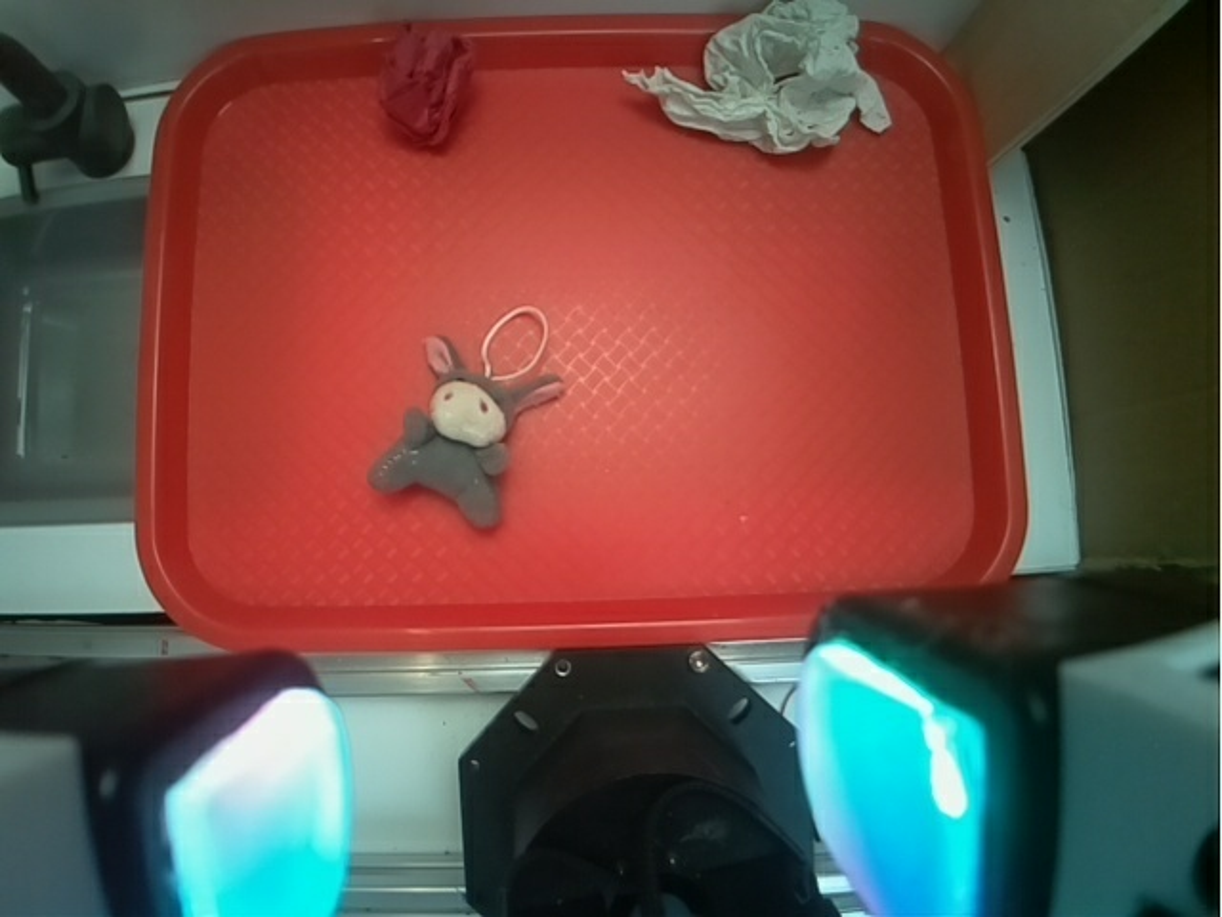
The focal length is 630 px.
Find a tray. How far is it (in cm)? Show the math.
Pixel: (766, 499)
Endpoints: (142, 343), (1007, 322)
Size in pixels = sqrt((1007 - 142)**2 + (343 - 322)**2) = 865 px
True size ~ 40.9 cm
Depth = focal length * true size / size in pixels = 630 * 40.9 / 865 = 29.8 cm
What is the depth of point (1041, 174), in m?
0.304
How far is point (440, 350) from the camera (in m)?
0.287
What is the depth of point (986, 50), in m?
0.283
